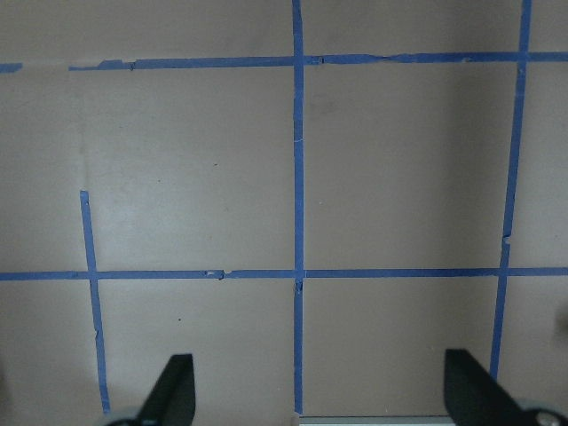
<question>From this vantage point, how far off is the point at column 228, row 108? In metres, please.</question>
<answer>Approximately 0.454 metres</answer>
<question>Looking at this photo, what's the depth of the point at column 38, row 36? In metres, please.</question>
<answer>Approximately 0.443 metres</answer>
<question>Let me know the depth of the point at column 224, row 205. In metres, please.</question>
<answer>Approximately 0.474 metres</answer>
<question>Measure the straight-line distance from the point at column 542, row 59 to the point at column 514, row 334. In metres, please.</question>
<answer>Approximately 0.315 metres</answer>
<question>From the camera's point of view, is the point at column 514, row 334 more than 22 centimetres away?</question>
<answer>Yes</answer>
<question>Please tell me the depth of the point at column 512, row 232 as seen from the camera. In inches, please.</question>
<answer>Approximately 18.6 inches</answer>
